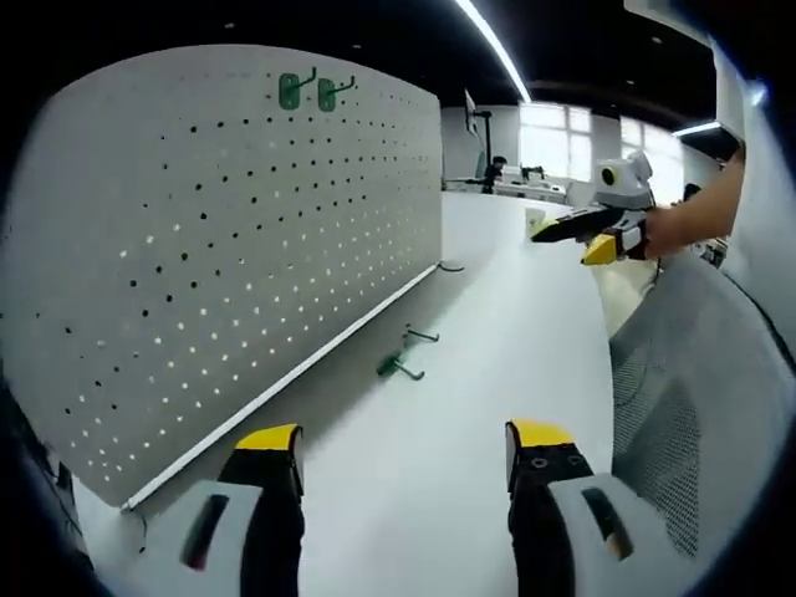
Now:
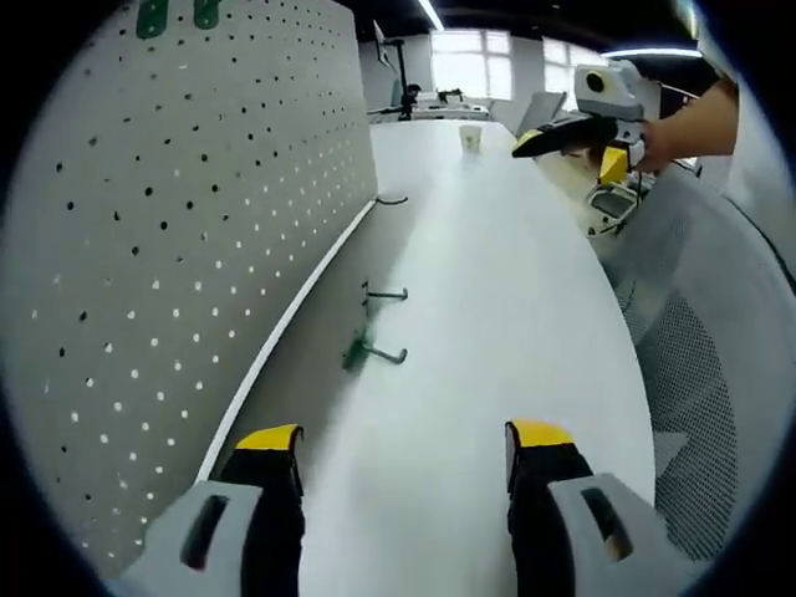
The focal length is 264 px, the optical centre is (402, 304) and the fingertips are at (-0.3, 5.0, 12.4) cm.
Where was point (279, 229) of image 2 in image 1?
[344, 277]
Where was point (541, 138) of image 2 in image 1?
[558, 227]
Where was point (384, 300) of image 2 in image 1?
[420, 339]
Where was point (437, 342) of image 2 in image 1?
[455, 372]
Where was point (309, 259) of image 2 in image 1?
[364, 304]
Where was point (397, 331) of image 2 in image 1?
[424, 360]
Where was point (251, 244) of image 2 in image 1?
[315, 285]
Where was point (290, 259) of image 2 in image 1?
[347, 301]
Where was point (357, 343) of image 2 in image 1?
[391, 359]
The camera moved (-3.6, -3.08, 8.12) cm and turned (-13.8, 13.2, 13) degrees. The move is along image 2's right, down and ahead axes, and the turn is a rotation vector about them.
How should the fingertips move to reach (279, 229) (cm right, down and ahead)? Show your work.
Match in image 1: (344, 277)
Lens distortion: too large to triangulate
Depth: about 22.5 cm
Right of the camera: about -11.8 cm
Down from the camera: about -7.1 cm
Offset = (right, down, depth) - fingertips = (-11.8, -7.1, 22.5) - (-0.3, 5.0, 12.4) = (-11.5, -12.1, 10.1) cm
Between the fingers? no
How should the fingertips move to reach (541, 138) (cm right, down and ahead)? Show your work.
Match in image 1: (558, 227)
Lens distortion: too large to triangulate
Depth: about 17.9 cm
Right of the camera: about 12.6 cm
Down from the camera: about -15.0 cm
Offset = (right, down, depth) - fingertips = (12.6, -15.0, 17.9) - (-0.3, 5.0, 12.4) = (12.9, -20.0, 5.5) cm
Between the fingers? no
